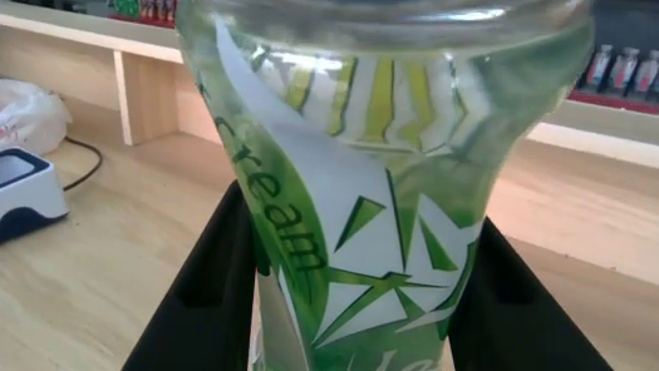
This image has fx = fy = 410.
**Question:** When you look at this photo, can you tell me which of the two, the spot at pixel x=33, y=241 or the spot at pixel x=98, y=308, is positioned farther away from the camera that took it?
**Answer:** spot at pixel x=33, y=241

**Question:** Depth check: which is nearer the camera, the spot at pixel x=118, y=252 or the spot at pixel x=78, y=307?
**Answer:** spot at pixel x=78, y=307

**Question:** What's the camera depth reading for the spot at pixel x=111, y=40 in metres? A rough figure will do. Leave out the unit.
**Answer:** 0.63

